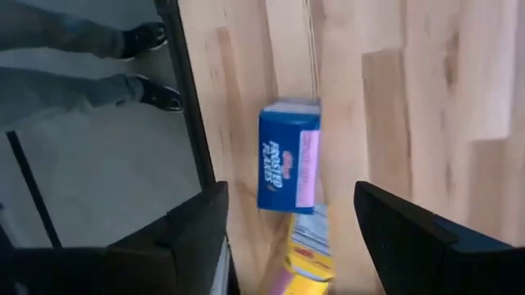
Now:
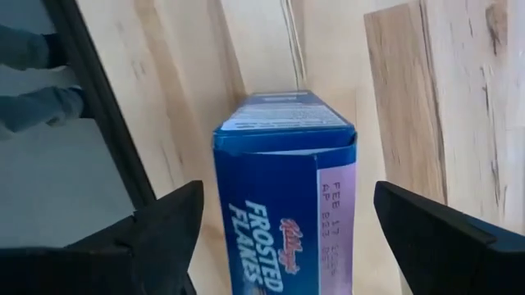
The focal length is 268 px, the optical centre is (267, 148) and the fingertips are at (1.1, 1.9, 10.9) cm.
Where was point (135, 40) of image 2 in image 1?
[215, 57]
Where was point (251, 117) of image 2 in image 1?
[278, 107]
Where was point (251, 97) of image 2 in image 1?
[282, 98]
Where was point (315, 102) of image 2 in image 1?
[316, 104]
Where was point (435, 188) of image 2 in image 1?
[404, 177]
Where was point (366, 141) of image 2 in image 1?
[355, 139]
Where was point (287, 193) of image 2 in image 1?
[287, 139]
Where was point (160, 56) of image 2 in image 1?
[228, 69]
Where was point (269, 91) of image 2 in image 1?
[294, 97]
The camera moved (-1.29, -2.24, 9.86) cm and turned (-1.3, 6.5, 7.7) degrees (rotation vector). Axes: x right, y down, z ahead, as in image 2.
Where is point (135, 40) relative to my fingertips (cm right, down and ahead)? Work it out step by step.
Same point in image 1: (215, 57)
Lens distortion: small
With the camera's turn undone = (215, 57) rotated by (1.3, -6.5, -7.7) degrees = (169, 57)
Shift in x = 169 - 135 = 34 px
Pixels from centre = 169 - 267 = -98 px
Depth = (focal length * move right - pixels from centre * move ahead) / shift = (268 * (-1.29) - (-98) * 9.86) / 34 = (-345.72 - (-966.28)) / 34 = 620.56 / 34 = 18.3 cm
Right of the camera ≈ -9.2 cm
Down from the camera ≈ -7.5 cm
Offset = (right, down, depth) - fingertips = (-9.2, -7.5, 18.3) - (1.1, 1.9, 10.9) = (-10.3, -9.4, 7.4) cm
If I closed now, would that point be between the fingertips? no
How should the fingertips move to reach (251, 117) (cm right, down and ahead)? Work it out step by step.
Same point in image 1: (278, 107)
Lens distortion: small
With the camera's turn undone = (278, 107) rotated by (1.3, -6.5, -7.7) degrees = (242, 102)
Shift in y = 102 - 117 = -15 px
Pixels from centre = 102 - 148 = -46 px
Depth = (focal length * move down - pixels from centre * move ahead) / shift = (268 * (-2.24) - (-46) * 9.86) / (-15) = (-600.32 - (-453.56)) / (-15) = -146.76 / (-15) = 9.8 cm
Right of the camera = (x - centre x) * depth / focal length = (251 - 267) * 9.8 / 268 = -0.6 cm
Down from the camera = (y - centre y) * depth / focal length = (117 - 148) * 9.8 / 268 = -1.1 cm
Offset = (right, down, depth) - fingertips = (-0.6, -1.1, 9.8) - (1.1, 1.9, 10.9) = (-1.7, -3.0, -1.1) cm
If I closed now, would that point be between the fingertips? no
